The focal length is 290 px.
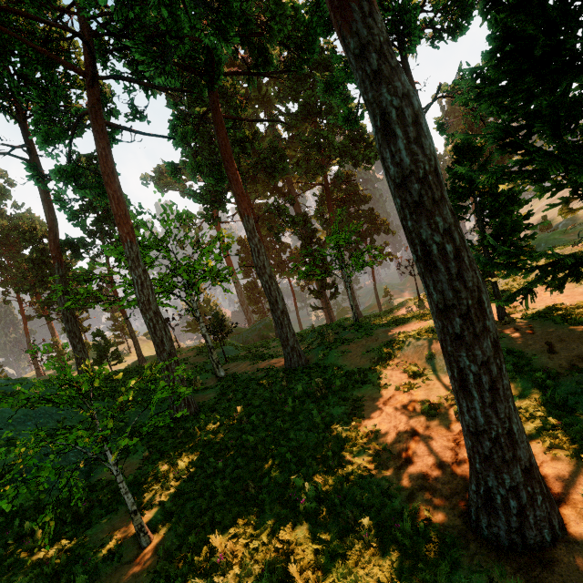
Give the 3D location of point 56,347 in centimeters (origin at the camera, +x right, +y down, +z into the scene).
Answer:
(-4008, 957, 4981)

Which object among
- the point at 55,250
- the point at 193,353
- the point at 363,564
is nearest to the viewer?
the point at 363,564

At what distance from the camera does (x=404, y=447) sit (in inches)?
313

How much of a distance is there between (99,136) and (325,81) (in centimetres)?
1397

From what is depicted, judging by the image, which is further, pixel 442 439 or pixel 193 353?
pixel 193 353

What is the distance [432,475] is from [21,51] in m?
28.1

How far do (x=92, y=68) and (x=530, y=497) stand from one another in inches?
816

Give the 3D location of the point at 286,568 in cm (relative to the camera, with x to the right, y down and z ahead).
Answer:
(-10, 540, 568)

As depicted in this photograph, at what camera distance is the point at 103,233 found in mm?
32750

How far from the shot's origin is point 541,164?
530 centimetres

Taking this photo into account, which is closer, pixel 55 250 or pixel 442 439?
pixel 442 439

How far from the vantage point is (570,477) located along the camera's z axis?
5.54 metres

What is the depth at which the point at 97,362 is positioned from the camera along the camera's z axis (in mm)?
32750

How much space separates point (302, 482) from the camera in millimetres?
7488

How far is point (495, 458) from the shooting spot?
186 inches

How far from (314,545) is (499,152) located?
9135 mm

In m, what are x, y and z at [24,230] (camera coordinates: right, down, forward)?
(-33.62, -7.73, 36.66)

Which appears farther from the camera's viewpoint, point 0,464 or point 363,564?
point 0,464

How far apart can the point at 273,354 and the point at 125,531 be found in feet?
49.2

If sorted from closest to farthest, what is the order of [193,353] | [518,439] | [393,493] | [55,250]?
1. [518,439]
2. [393,493]
3. [55,250]
4. [193,353]

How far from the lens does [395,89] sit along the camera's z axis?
4.39 metres

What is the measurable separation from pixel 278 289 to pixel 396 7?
1522cm

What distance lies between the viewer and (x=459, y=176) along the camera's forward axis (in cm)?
1334
